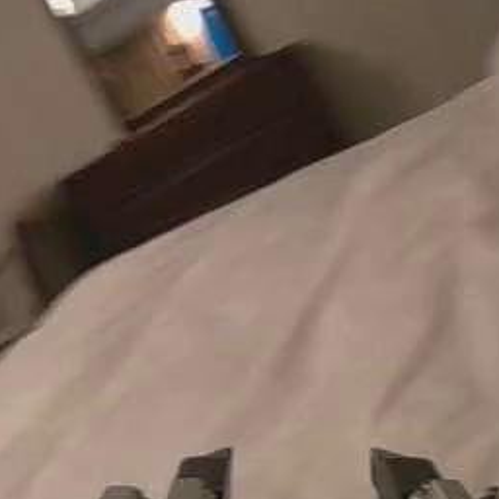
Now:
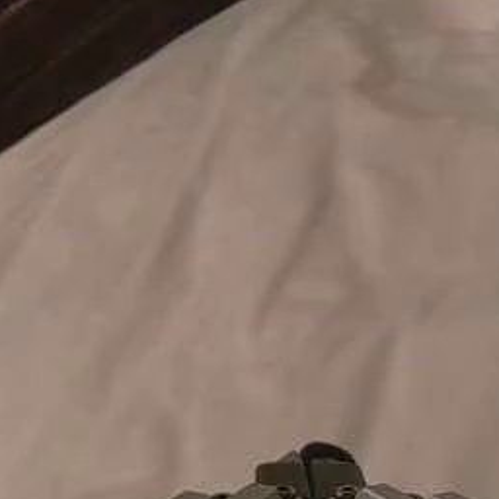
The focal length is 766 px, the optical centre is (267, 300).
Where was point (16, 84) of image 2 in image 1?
[137, 196]
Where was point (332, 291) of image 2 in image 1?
[449, 398]
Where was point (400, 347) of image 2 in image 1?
out of view
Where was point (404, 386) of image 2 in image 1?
out of view
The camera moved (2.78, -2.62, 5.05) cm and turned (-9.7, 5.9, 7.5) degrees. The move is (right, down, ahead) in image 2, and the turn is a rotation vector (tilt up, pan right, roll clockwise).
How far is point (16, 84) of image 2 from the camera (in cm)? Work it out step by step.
Same point in image 1: (137, 196)
Lens distortion: small
Without the rotation = (137, 196) rotated by (9.7, -5.9, -7.5) degrees = (25, 80)
Shift in x = 25 − 16 = 9 px, too small to triangulate
Depth ≈ 291.6 cm
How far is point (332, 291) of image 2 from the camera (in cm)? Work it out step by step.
Same point in image 1: (449, 398)
Lens distortion: small
Without the rotation = (449, 398) rotated by (9.7, -5.9, -7.5) degrees = (369, 249)
Shift in y = 249 − 291 = -42 px
Pixels from centre = 249 − 300 = -51 px
Depth = (focal length × move down − pixels from centre × move ahead) ÷ shift = (766 × (-2.62) − (-51) × 5.05) ÷ (-42) = (-2006.92 − (-257.55)) ÷ (-42) = -1749.37 ÷ (-42) = 41.7 cm
